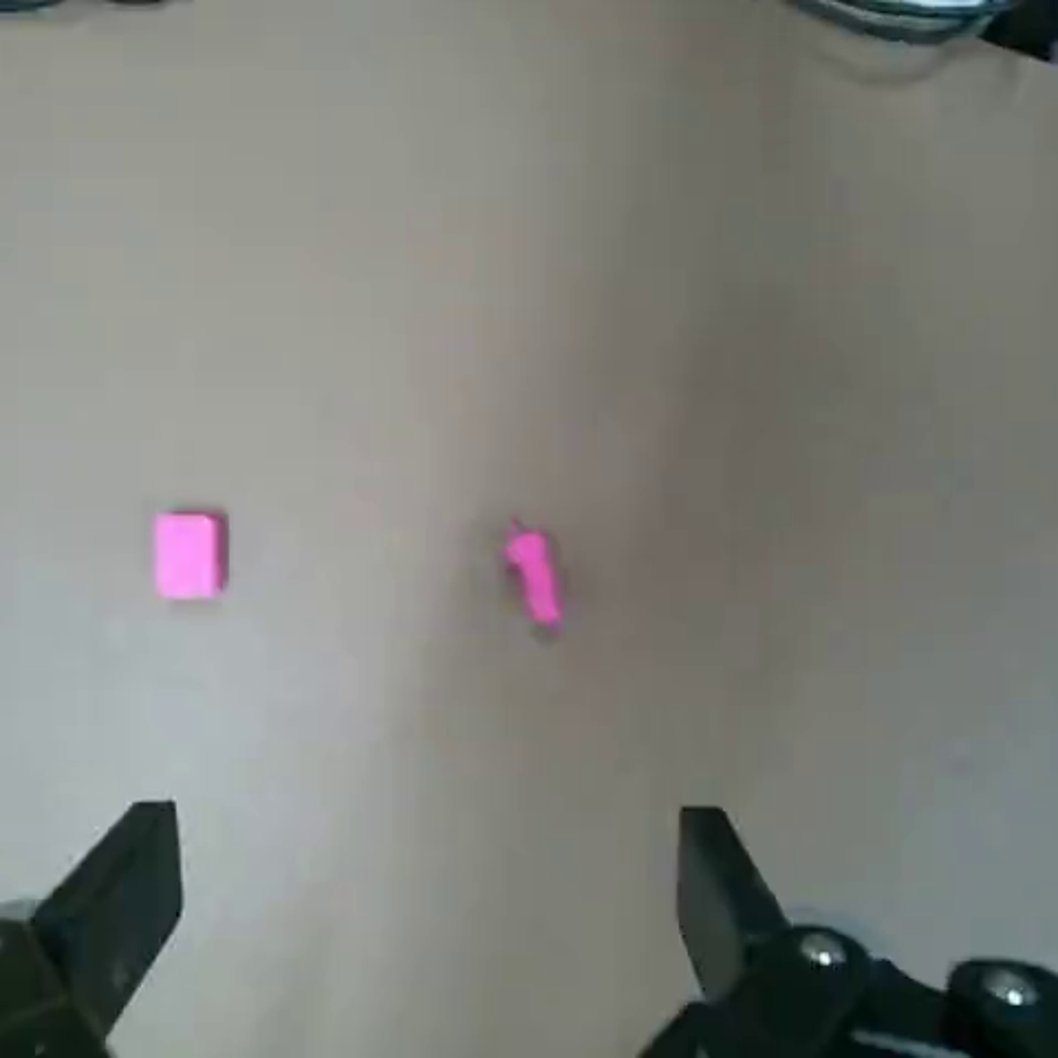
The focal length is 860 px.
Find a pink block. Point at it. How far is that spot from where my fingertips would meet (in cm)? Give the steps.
Where the fingertips would meet: pixel (434, 818), depth ≈ 15.6 cm
Pink block: pixel (190, 541), depth ≈ 35.1 cm
Forward = object depth - fingertip depth = 35.1 - 15.6 = 19.5 cm
Right of the fingertips ≈ -11.0 cm
Down from the fingertips ≈ -5.1 cm
Total distance = √(forward² + right² + down²) = √(19.5² + (-11.0)² + (-5.1)²) = 23.0 cm
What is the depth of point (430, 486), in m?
0.36
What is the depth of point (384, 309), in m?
0.36
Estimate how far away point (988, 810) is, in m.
0.37
